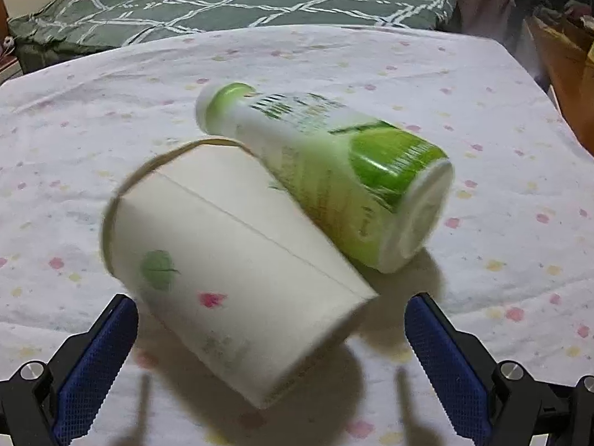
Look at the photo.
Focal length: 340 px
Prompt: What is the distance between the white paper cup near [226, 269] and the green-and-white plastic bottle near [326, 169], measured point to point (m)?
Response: 0.054 meters

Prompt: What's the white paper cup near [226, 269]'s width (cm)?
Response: 6.1 centimeters

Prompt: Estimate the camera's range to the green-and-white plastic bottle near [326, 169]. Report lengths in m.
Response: 0.124 meters

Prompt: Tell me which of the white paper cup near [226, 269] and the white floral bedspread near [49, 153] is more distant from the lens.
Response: the white floral bedspread

